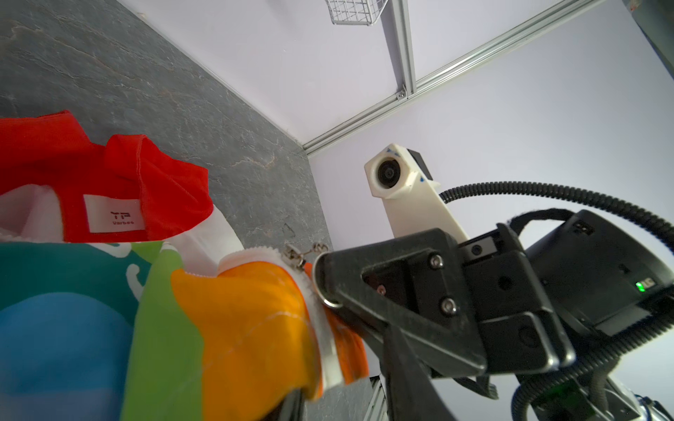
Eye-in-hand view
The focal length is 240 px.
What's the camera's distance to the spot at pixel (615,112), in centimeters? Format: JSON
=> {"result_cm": 59.9}
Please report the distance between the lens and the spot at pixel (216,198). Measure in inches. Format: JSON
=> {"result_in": 14.3}
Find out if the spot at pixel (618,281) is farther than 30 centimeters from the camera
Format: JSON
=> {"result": false}
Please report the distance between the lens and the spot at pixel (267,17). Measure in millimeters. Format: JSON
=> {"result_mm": 446}
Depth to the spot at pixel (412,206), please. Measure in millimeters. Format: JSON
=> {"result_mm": 173}
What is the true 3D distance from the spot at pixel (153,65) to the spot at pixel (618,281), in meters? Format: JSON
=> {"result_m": 0.536}
